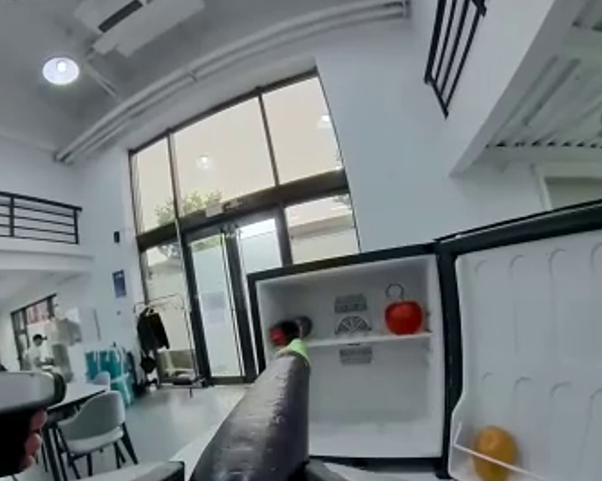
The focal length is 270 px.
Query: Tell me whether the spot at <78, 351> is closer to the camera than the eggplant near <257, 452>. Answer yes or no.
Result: No.
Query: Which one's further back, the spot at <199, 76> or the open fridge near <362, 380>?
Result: spot at <199, 76>
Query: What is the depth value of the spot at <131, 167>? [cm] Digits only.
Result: 452.9
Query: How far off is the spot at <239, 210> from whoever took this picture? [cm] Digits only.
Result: 398.1
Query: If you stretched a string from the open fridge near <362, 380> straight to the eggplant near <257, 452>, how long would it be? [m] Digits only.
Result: 0.716
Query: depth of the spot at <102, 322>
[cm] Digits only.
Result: 373.1
